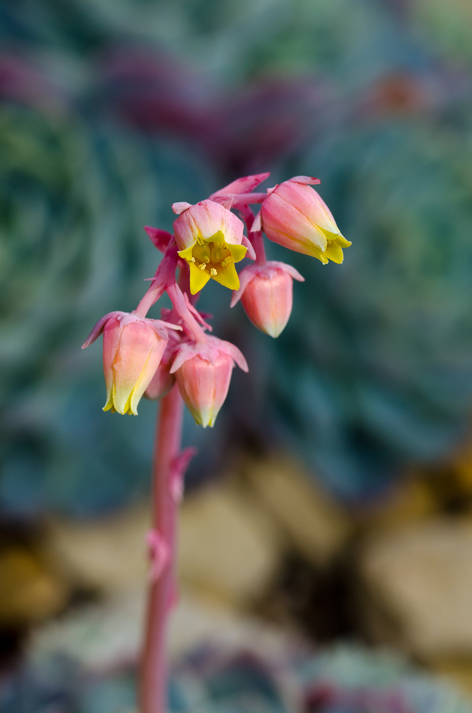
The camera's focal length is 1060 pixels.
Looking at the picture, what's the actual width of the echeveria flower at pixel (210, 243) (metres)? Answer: Approx. 0.011 m.
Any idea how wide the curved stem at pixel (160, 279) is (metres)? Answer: Approx. 0.002 m.
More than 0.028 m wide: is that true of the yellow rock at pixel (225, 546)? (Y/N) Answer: Y.
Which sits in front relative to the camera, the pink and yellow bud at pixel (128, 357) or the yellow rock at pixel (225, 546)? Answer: The pink and yellow bud.
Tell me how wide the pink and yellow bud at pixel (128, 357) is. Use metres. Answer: Approx. 0.010 m.
